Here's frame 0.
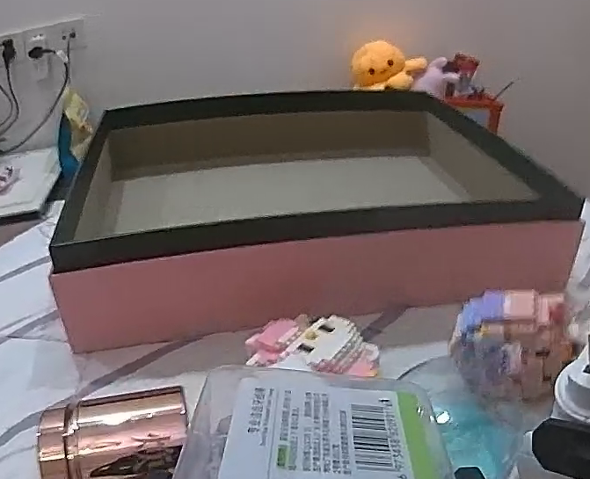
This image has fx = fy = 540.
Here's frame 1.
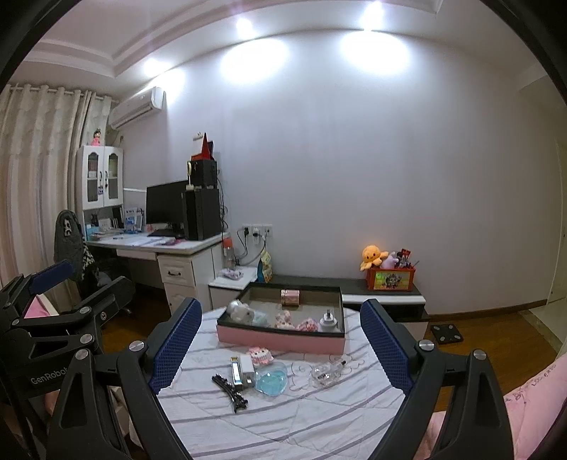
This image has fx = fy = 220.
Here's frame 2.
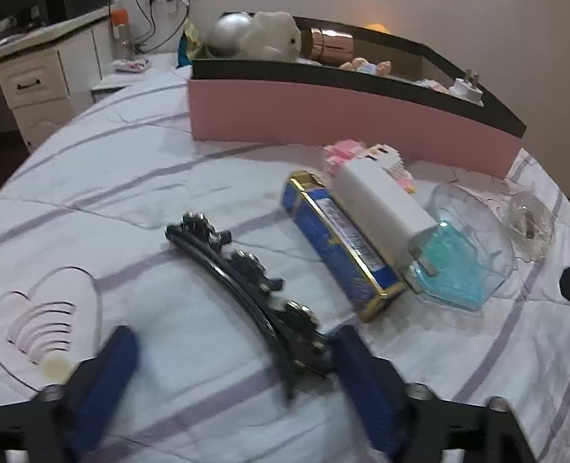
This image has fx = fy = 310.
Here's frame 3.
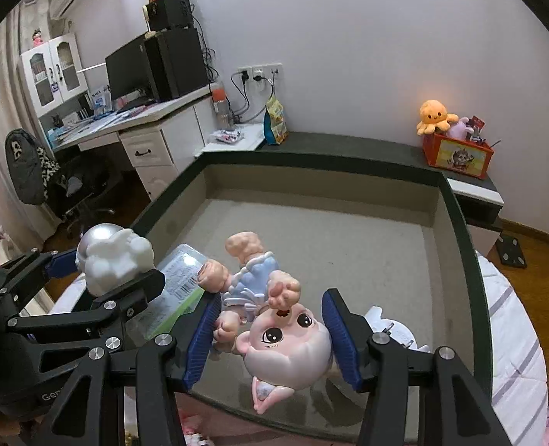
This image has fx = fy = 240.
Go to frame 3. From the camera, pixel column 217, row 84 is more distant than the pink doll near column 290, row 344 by 101.5 cm.
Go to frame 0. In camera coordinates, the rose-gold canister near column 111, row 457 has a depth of 14.4 cm.
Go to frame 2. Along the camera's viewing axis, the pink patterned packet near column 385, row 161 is 16.3 cm out.
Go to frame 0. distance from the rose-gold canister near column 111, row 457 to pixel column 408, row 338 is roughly 15.0 cm
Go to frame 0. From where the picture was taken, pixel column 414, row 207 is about 24.3 cm away.
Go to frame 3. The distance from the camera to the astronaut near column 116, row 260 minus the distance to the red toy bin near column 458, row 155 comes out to -63.7 cm.
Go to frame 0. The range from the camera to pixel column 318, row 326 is 22.1 cm.
